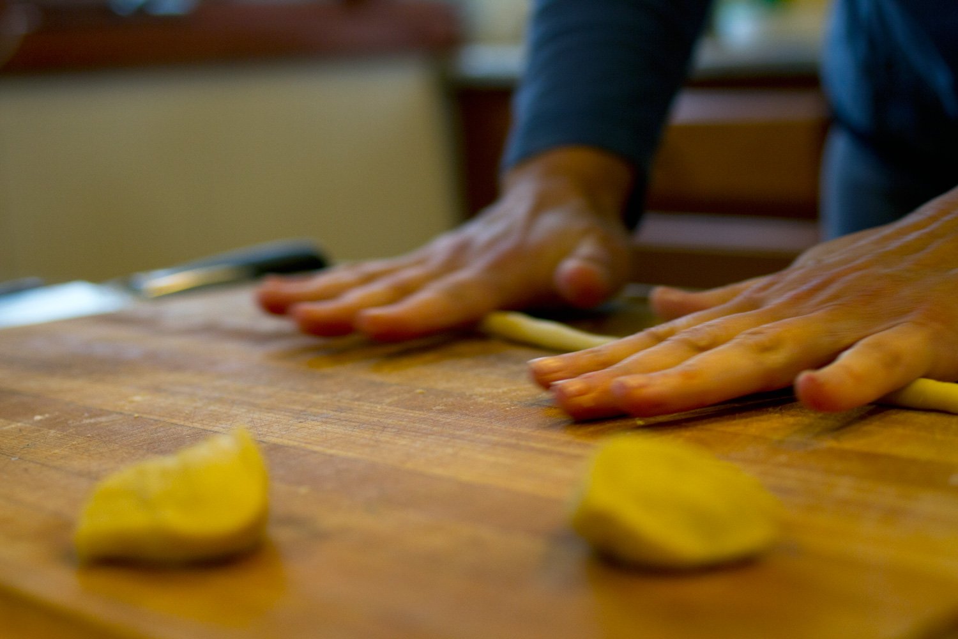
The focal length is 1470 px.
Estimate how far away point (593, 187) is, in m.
0.746
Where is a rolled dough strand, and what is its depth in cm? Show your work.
Pixel: (539, 331)
Endpoints: (482, 321), (617, 338)
Size in pixels = sqrt((617 - 482)^2 + (338 - 321)^2) = 136 px
Physical size: about 5.9 cm
Distance = focal length * physical size / size in pixels = 1470 * 5.9 / 136 = 63.8 cm
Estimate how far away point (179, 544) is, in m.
0.430
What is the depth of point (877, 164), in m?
0.746
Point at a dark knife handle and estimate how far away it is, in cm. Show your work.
Pixel: (230, 268)
Endpoints: (117, 284), (318, 251)
Size in pixels = sqrt((318 - 117)^2 + (284 - 251)^2) = 204 px
Physical size: about 11.6 cm
Distance = focal length * physical size / size in pixels = 1470 * 11.6 / 204 = 83.6 cm
